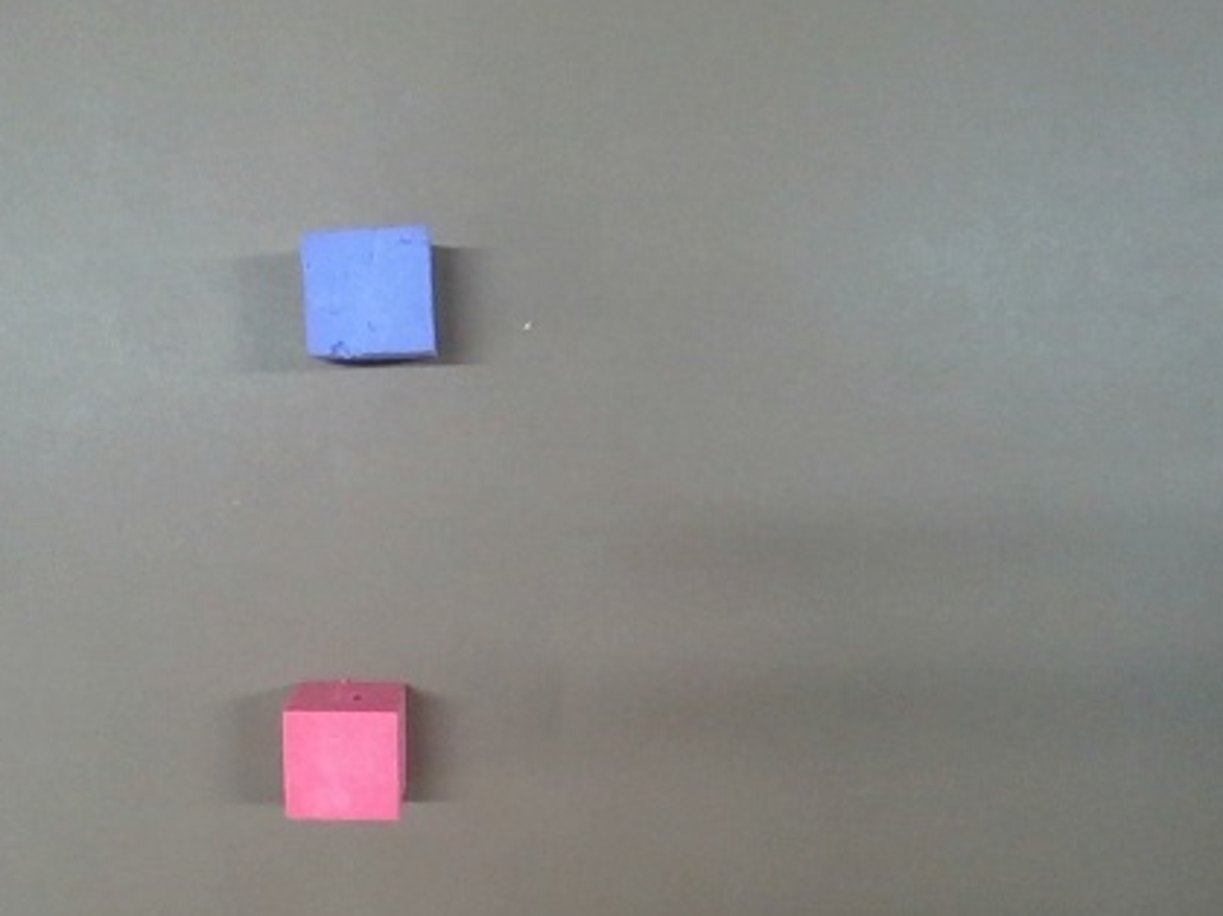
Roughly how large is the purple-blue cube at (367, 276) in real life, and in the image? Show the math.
Actual size ≈ 6.2 cm
Edge pixels: (365, 228), (372, 359)
Size in the image = sqrt((372 - 365)^2 + (359 - 228)^2) = 131 px
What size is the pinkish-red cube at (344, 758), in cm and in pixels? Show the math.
Actual size ≈ 7.5 cm
Edge pixels: (344, 681), (344, 818)
Size in the image = 818 - 681 = 137 px
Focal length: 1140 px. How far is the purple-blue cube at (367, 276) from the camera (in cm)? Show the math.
Distance from the camera = focal length * actual size / size in the image = 1140 * 6.2 / 131 = 54.0 cm
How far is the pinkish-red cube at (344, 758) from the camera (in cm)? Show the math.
Distance from the camera = focal length * actual size / size in the image = 1140 * 7.5 / 137 = 62.4 cm
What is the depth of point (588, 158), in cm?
58.7
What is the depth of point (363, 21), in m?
0.58
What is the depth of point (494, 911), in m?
0.66
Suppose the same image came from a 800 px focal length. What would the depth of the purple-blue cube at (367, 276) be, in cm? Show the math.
Distance from the camera = focal length * actual size / size in the image = 800 * 6.2 / 131 = 37.9 cm
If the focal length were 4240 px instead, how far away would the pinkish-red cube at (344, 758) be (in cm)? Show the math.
Distance from the camera = focal length * actual size / size in the image = 4240 * 7.5 / 137 = 232.1 cm
